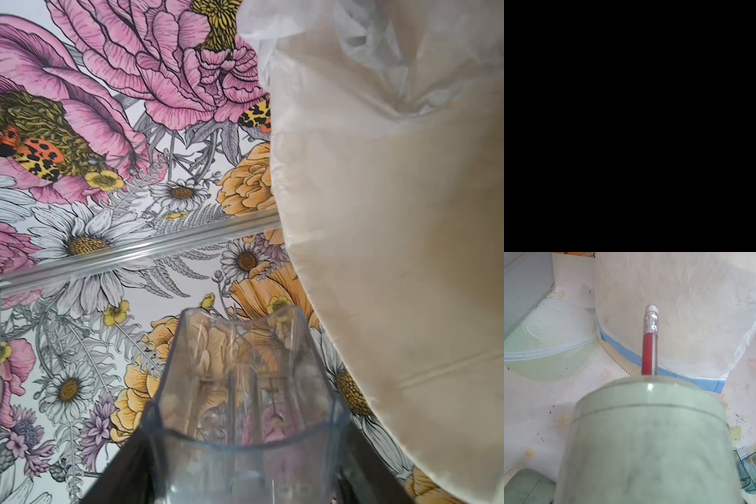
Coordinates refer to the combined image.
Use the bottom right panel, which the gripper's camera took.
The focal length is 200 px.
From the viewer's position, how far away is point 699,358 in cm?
26.9

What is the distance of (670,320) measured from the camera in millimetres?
235

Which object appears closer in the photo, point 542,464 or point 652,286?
point 652,286

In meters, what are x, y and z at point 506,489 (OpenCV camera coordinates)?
(-0.131, 0.111, 0.232)

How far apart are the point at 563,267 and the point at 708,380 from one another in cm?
45.5

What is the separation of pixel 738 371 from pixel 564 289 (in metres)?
0.48

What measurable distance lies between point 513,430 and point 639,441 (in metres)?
0.34

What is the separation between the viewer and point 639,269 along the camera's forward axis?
218mm

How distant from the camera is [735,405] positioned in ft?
1.47

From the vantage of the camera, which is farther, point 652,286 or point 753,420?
point 753,420

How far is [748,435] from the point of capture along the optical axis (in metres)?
0.42

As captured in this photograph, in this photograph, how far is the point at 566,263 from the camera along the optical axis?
20.59 inches

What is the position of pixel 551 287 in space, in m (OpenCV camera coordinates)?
(-0.178, -0.195, 0.460)

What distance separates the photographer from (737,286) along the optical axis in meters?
0.18

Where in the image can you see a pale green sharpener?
(648,455)

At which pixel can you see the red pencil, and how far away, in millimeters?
(650, 343), 93 millimeters

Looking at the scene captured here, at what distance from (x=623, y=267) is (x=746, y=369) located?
440mm

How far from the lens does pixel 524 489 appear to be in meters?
0.23

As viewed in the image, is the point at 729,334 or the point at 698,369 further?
the point at 698,369
